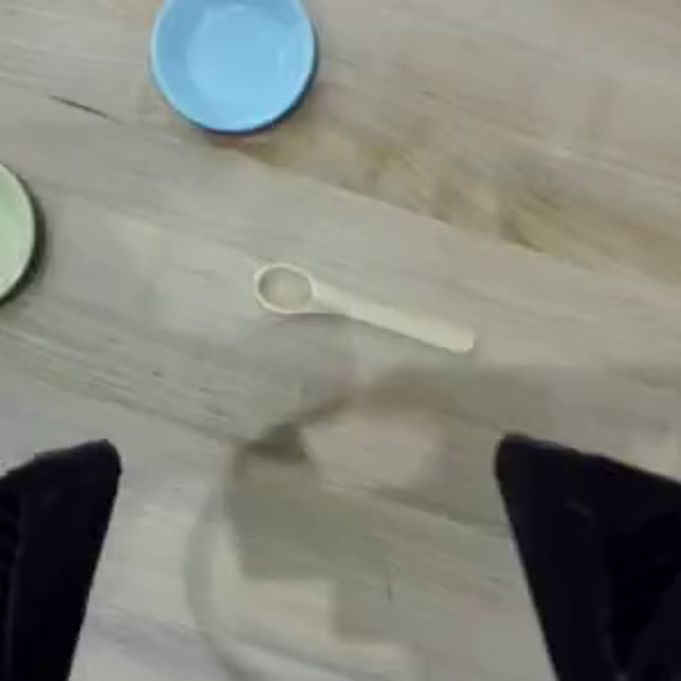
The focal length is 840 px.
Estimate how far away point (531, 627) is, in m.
0.405
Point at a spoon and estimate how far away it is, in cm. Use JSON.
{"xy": [357, 309], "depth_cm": 40.8}
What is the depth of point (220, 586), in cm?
41.1
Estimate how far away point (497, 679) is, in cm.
40.5
